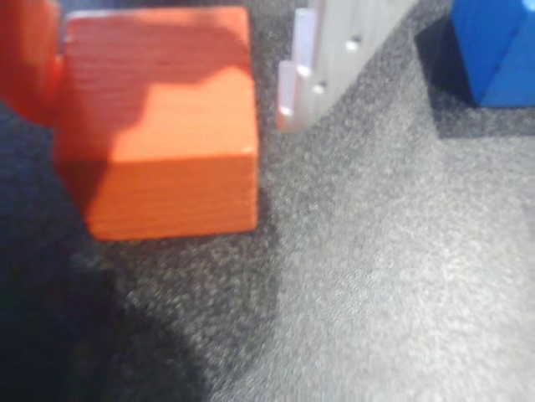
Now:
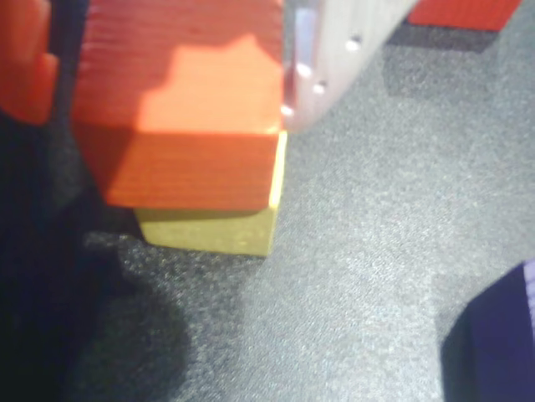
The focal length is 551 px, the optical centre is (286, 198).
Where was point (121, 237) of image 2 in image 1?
moved
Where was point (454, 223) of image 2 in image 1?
out of view
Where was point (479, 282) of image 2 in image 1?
out of view
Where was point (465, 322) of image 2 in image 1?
out of view
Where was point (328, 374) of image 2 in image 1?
out of view
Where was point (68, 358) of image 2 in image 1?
out of view
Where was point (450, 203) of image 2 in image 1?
out of view
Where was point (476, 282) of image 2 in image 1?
out of view
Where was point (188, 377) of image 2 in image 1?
out of view
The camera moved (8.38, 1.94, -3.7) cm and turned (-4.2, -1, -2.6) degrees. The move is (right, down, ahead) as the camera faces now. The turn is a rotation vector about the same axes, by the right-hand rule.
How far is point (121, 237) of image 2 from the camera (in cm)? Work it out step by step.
In image 1: it moved, so can't triangulate
Depth by eye ≈ 13.1 cm
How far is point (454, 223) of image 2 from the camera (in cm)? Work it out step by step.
In image 1: out of view, so can't triangulate
Depth by eye ≈ 13.8 cm
